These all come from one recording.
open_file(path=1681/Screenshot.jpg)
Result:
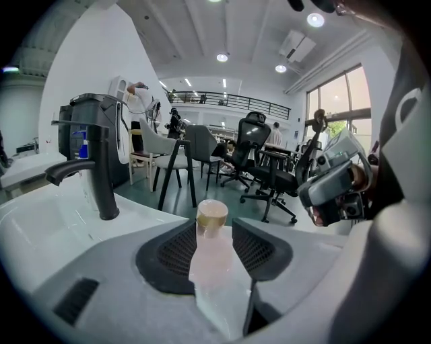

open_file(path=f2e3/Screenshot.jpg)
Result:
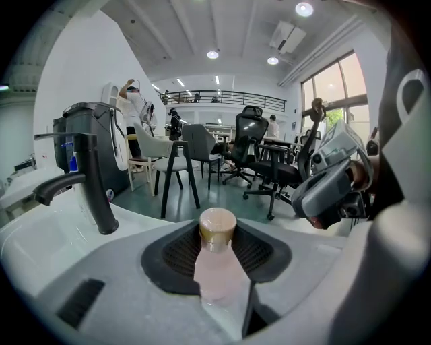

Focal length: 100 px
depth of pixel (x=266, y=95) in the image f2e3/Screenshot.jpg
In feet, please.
15.9
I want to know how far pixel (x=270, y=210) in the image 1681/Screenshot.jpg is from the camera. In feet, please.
3.5
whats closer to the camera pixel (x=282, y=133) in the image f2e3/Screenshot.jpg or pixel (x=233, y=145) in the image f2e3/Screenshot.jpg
pixel (x=233, y=145) in the image f2e3/Screenshot.jpg
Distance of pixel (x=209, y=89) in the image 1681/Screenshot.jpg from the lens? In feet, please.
17.4
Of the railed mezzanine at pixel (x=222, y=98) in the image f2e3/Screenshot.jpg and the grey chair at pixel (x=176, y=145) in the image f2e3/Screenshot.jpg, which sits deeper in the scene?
railed mezzanine
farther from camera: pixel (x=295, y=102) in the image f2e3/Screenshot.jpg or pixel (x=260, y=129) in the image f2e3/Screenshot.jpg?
pixel (x=295, y=102) in the image f2e3/Screenshot.jpg
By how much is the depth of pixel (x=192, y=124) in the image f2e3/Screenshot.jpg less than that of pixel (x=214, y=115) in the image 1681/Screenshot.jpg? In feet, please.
14.9
